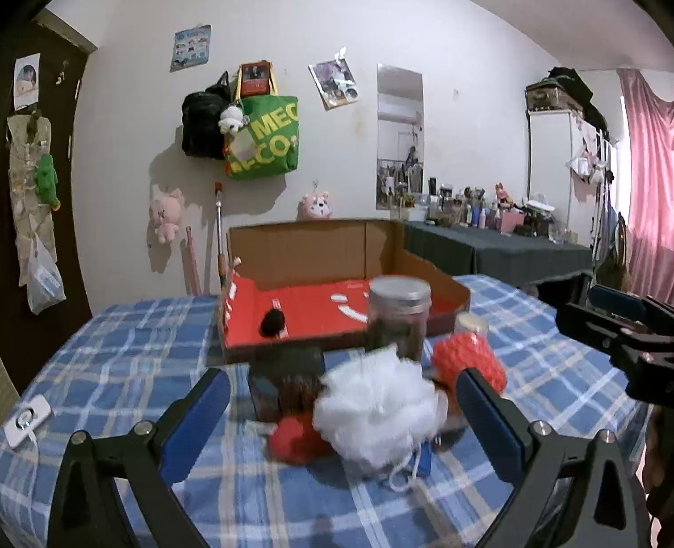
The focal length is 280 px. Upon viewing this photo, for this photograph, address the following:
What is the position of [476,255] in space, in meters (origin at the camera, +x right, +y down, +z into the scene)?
(0.495, -0.073, 0.885)

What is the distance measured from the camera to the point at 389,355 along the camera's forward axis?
0.21 metres

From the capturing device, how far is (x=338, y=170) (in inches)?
53.17

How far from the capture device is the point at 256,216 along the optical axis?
4.292 feet

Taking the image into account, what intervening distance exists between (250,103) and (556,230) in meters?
1.75

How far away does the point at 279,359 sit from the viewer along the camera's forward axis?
23.4cm

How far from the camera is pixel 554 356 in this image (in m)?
0.30

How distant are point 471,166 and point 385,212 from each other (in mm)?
706

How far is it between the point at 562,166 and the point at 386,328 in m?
2.08

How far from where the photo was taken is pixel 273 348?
30.9 centimetres

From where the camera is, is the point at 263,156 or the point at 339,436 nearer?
the point at 339,436

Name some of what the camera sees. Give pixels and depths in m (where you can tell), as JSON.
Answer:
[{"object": "small dark fluffy ball", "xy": [273, 323], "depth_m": 0.376}, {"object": "white power strip", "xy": [29, 422]}, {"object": "red ball", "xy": [297, 437], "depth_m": 0.190}]

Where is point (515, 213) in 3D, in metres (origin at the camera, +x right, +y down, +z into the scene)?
(1.080, -0.386, 1.387)

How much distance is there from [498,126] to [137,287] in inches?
99.13

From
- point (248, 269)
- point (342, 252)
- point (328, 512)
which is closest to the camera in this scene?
point (328, 512)

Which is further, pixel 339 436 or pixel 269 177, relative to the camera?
pixel 269 177

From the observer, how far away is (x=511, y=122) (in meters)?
1.52

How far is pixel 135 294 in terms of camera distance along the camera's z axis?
1224mm
